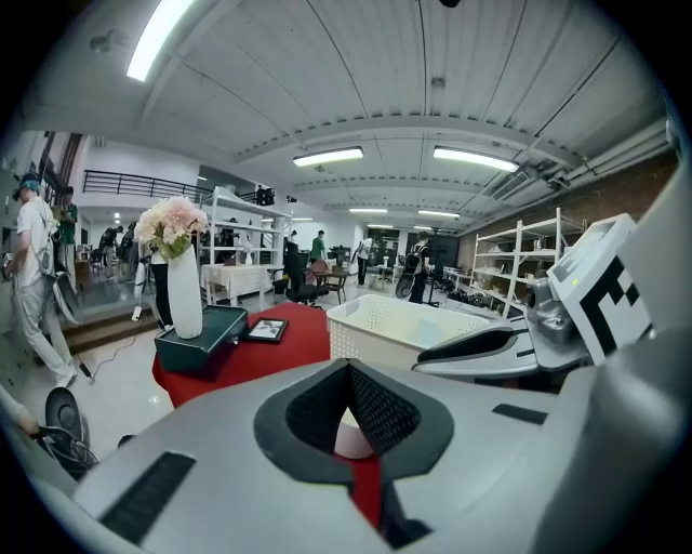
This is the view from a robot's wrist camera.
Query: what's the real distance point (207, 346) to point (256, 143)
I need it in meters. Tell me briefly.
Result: Just about 3.45m.
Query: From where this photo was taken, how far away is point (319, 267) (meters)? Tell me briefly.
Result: Roughly 3.63m.
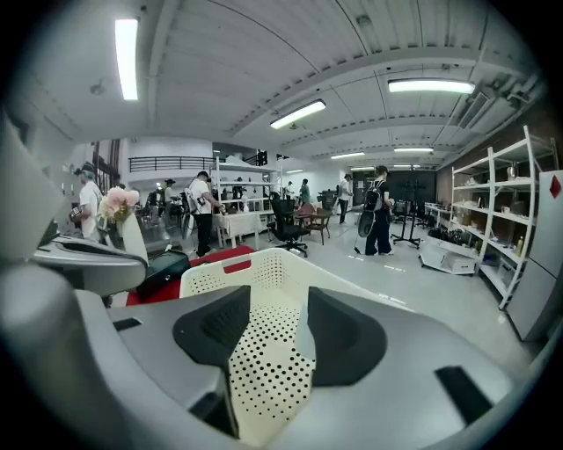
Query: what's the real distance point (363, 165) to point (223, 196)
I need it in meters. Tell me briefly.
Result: Just about 5.27m.
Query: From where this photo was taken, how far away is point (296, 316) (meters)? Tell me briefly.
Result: Roughly 0.28m.
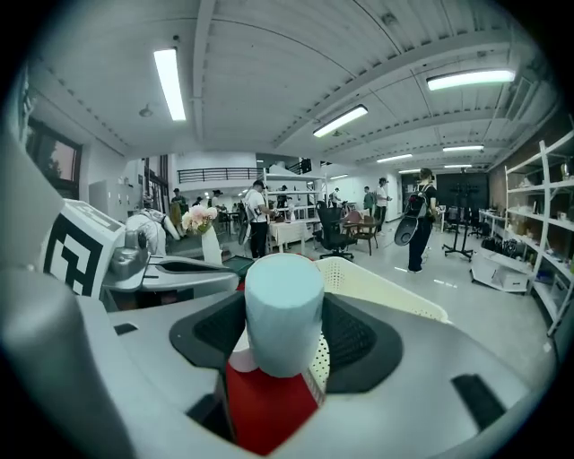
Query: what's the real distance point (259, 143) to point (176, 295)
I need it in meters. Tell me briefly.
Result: Just about 4.05m.
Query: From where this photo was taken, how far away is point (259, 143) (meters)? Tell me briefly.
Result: Roughly 3.32m.
